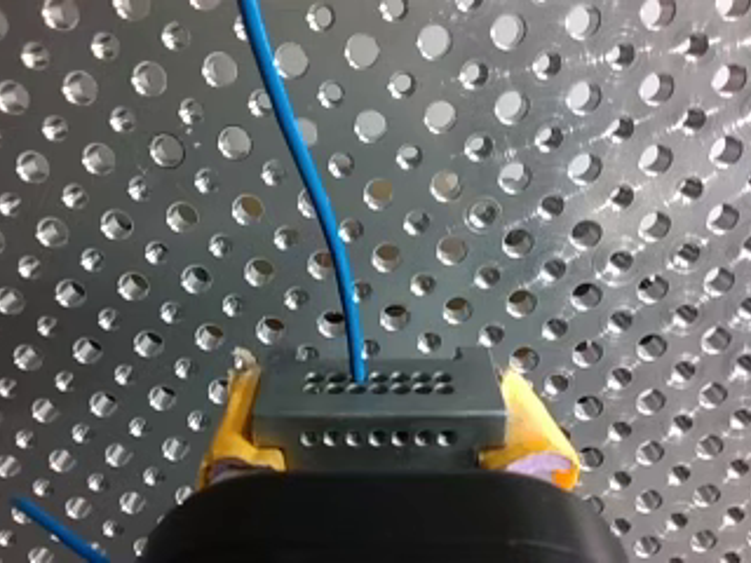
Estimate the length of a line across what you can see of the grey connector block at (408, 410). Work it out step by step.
True size ≈ 4.1 cm
Opposite edges: (254, 413), (505, 409)
Size in the image = sqrt((505 - 254)^2 + (413 - 409)^2) = 251 px
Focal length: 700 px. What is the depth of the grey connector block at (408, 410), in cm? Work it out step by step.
Depth = focal length * true size / size in the image = 700 * 4.1 / 251 = 11.4 cm
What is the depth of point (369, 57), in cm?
19.7
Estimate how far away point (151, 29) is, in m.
0.194
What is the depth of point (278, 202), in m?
0.212
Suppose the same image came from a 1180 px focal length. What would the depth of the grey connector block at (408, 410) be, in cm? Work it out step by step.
Depth = focal length * true size / size in the image = 1180 * 4.1 / 251 = 19.3 cm
